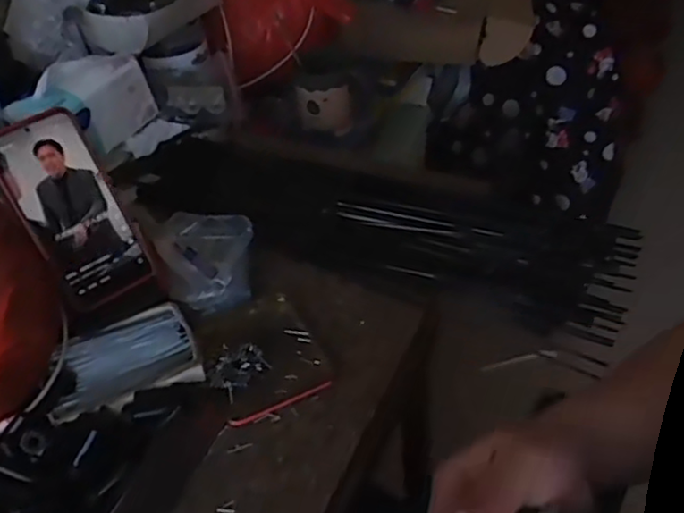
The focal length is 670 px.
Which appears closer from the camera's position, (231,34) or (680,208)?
(231,34)

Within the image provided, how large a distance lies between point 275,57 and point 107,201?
1.672 feet

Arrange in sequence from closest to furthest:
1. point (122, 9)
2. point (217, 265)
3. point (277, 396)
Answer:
1. point (277, 396)
2. point (217, 265)
3. point (122, 9)

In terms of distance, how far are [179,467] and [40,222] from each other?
9.25 inches

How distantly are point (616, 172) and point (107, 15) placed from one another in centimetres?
106.9

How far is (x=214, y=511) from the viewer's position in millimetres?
506

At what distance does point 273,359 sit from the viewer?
607 mm

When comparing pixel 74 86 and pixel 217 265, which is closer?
pixel 217 265

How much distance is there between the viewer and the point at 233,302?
0.643 metres

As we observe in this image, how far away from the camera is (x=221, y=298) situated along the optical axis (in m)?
0.635

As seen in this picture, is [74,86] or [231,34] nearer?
[74,86]

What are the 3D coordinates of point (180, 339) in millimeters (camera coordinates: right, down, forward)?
(-144, 74, 598)

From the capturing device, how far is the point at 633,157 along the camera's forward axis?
1413 mm

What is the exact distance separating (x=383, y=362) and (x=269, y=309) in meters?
0.126

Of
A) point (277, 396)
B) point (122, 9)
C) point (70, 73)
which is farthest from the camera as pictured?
point (122, 9)

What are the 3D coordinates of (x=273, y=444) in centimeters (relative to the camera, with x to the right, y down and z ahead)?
(-5.6, 15.4, 54.8)

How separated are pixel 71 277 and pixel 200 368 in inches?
5.35

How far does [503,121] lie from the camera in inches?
56.10

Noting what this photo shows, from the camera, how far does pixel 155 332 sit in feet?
1.980

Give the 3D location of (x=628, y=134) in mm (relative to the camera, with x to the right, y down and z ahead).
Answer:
(589, -251, 1380)

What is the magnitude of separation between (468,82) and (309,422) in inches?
38.62

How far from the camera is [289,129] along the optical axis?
93.5 cm

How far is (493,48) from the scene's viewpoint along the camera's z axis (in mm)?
1080
